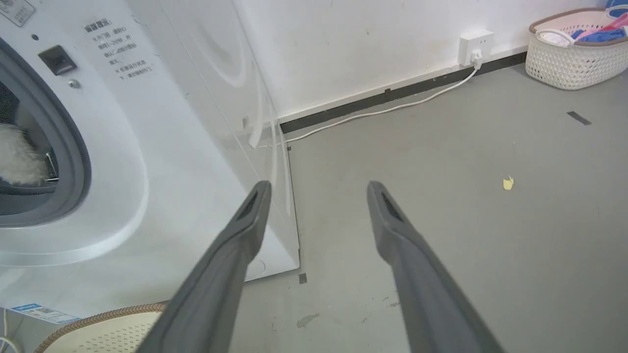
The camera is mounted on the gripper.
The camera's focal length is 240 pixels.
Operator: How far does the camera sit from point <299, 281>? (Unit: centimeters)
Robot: 50.6 centimeters
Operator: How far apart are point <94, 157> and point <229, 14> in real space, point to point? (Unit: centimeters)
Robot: 42.1 centimeters
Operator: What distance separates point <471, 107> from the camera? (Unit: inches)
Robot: 29.2 inches
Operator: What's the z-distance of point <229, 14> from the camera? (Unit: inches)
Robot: 20.5 inches
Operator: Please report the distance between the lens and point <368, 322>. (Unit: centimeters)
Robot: 42.2 centimeters
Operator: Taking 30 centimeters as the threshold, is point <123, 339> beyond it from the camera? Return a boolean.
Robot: True
